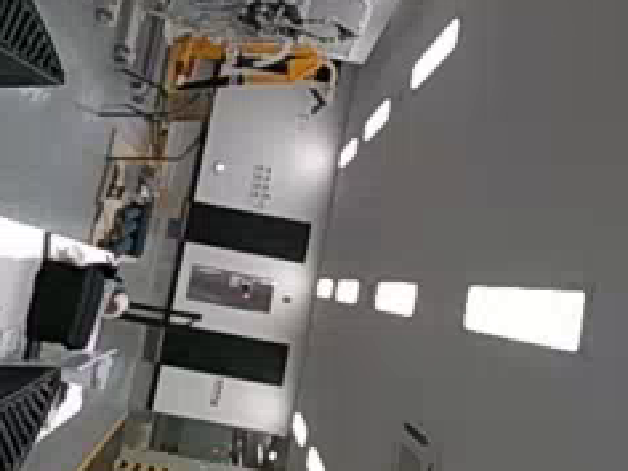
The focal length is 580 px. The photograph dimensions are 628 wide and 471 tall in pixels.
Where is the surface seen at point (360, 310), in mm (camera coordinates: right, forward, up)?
(532, 6932, -883)

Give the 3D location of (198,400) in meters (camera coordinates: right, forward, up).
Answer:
(-2.090, 10.206, -2.957)

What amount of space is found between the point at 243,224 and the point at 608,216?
8.285 meters

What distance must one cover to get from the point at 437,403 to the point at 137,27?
3.464 meters

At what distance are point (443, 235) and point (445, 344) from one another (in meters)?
0.903

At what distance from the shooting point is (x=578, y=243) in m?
2.761

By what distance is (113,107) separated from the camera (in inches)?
168.94

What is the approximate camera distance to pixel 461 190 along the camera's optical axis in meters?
4.414

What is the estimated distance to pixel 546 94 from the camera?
3368mm

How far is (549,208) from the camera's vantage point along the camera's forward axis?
3.075 m

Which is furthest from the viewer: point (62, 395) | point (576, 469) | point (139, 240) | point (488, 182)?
point (139, 240)

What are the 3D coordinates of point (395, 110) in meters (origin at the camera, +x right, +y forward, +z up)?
(0.968, 7.103, 1.528)

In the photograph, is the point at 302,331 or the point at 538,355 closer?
the point at 538,355

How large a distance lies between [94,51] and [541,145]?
279.5cm

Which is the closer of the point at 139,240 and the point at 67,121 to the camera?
the point at 67,121

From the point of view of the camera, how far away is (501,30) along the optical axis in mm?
4220

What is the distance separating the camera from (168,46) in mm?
5814

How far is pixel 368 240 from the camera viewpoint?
23.823ft

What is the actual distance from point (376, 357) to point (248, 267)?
4984 mm

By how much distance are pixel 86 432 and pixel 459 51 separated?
5.302 meters

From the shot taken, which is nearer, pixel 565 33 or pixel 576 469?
pixel 576 469

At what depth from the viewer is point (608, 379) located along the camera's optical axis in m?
2.374

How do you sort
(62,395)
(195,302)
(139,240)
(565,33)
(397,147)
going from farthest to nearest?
1. (195,302)
2. (397,147)
3. (139,240)
4. (565,33)
5. (62,395)
